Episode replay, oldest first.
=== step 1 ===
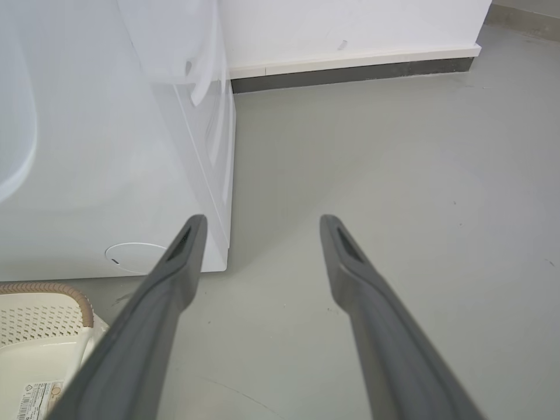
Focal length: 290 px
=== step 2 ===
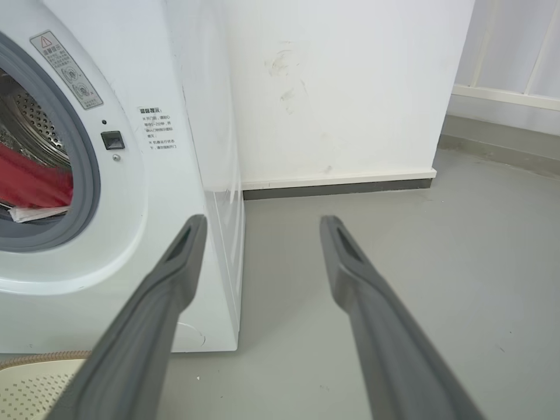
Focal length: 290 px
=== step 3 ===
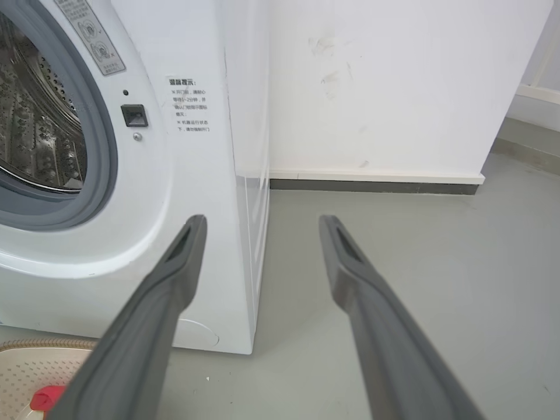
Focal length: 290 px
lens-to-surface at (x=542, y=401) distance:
0.516 metres
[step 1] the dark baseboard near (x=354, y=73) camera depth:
0.825 metres
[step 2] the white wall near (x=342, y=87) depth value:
0.866 metres
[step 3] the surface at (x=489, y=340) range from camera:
0.604 metres
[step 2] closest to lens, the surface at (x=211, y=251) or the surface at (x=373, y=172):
the surface at (x=211, y=251)
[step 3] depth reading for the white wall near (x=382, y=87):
0.798 metres
